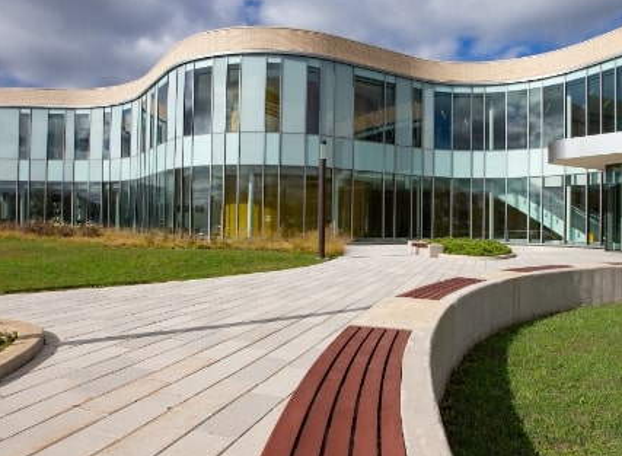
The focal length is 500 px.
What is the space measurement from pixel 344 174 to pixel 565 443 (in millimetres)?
20774

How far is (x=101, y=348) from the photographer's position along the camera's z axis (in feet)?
18.3

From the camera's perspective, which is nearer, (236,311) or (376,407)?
(376,407)

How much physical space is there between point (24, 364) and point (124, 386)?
136 cm

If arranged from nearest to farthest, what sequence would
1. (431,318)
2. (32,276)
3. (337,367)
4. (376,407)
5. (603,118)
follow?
(376,407) < (337,367) < (431,318) < (32,276) < (603,118)

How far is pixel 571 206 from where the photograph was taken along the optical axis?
24.3 m

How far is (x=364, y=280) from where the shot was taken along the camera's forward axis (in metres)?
11.3

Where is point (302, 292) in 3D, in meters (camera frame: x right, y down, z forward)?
(-0.15, 1.22, 9.56)

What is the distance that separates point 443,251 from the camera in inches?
699

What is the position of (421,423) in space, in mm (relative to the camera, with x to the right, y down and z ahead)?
(638, 1118, 2833)

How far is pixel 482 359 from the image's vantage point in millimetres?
6386

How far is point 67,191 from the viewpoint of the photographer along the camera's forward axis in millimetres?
35338

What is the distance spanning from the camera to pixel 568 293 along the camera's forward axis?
384 inches

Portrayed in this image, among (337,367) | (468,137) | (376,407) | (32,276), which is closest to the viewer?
(376,407)

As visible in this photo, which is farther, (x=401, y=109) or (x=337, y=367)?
(x=401, y=109)

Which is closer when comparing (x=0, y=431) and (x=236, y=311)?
(x=0, y=431)

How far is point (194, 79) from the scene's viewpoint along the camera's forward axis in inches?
959

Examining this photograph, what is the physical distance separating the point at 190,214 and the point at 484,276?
58.0ft

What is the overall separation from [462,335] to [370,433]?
397cm

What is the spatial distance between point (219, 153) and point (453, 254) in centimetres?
1196

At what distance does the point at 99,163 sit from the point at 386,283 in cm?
2959

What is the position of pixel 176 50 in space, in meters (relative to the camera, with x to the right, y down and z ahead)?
(-6.75, -9.01, 25.55)

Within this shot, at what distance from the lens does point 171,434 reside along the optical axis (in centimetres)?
340
